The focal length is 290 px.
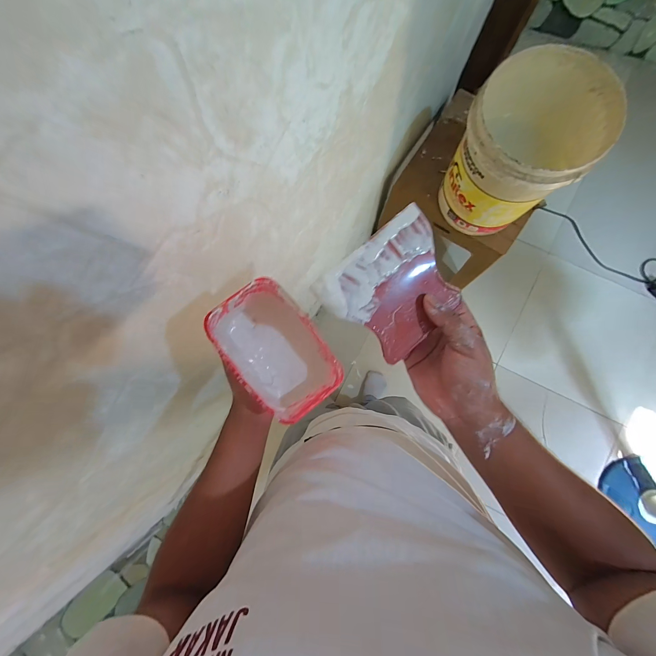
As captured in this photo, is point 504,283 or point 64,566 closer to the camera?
point 64,566

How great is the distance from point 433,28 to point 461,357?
2.536ft

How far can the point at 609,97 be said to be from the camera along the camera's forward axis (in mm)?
640

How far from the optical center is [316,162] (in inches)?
21.37

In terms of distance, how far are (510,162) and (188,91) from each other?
0.660 metres

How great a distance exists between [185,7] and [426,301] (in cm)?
30.1

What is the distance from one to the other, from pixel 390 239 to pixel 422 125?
3.375 ft

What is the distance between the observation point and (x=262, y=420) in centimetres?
39.5

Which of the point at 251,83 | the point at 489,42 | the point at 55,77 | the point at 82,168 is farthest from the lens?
the point at 489,42

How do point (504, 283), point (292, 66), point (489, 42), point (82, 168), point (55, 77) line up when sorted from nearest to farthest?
point (55, 77)
point (82, 168)
point (292, 66)
point (489, 42)
point (504, 283)

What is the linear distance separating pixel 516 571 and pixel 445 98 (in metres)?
1.331

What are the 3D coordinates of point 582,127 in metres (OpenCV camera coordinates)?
(0.617, -0.486, 0.705)

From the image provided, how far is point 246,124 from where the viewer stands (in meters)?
0.345

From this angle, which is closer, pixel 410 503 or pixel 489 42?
pixel 410 503

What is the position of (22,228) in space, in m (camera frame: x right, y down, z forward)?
(-0.227, -0.074, 0.216)

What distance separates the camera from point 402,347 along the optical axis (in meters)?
0.279

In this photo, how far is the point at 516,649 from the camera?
0.500 feet

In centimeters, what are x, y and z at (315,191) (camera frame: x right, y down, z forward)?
(-2.7, -28.9, 61.7)

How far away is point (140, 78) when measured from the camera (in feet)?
0.738

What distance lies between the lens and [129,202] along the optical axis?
0.907 feet

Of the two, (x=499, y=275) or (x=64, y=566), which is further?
(x=499, y=275)

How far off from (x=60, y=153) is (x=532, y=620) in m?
0.428

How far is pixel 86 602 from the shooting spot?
2.836 feet
